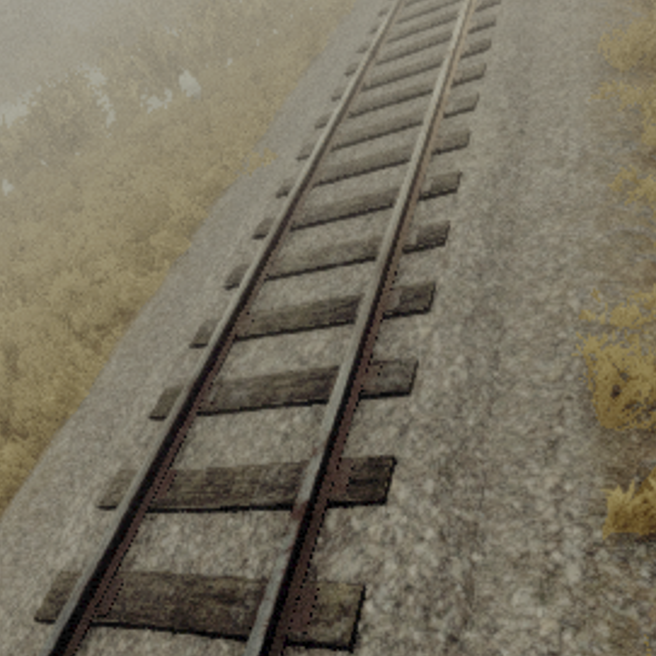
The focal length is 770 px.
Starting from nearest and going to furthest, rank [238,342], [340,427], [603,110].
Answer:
[340,427], [238,342], [603,110]

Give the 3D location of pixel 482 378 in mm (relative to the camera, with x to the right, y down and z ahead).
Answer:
(1108, 356, 6163)

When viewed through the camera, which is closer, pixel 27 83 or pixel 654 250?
pixel 654 250

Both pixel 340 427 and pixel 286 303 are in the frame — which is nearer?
pixel 340 427

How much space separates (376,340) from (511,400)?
1.28 meters

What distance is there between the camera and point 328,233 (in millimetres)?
8811

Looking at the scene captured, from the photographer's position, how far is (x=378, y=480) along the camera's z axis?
18.0 ft

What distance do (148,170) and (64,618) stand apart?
10.1 meters

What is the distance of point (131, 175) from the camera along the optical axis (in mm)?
15302

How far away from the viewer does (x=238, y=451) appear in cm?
634

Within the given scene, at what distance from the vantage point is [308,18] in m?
18.7

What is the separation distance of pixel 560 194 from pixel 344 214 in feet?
7.42

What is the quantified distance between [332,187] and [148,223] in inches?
143

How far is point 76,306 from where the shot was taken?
10.7m

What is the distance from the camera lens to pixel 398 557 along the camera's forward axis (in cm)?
500

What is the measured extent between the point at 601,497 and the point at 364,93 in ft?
28.2

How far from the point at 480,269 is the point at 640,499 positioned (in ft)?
9.67

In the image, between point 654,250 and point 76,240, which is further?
point 76,240

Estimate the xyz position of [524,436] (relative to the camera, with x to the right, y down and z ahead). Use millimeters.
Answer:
(1271, 712, 5630)

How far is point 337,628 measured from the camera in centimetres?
467

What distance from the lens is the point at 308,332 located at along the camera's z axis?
7.35 metres

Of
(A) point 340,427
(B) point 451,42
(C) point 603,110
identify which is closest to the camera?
(A) point 340,427

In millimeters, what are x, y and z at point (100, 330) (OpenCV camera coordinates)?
(-3240, 22, 10583)
